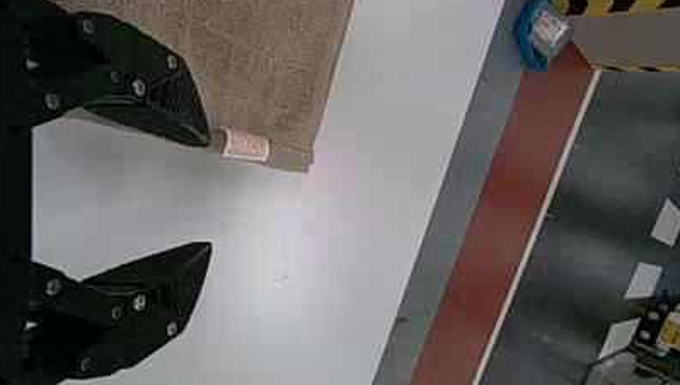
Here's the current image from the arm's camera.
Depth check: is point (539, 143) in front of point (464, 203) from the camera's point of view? no
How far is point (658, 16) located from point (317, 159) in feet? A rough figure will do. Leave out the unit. 7
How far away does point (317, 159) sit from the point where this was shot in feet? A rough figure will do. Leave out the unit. 1
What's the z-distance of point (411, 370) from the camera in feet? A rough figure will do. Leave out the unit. 7
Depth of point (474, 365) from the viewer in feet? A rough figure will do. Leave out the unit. 8
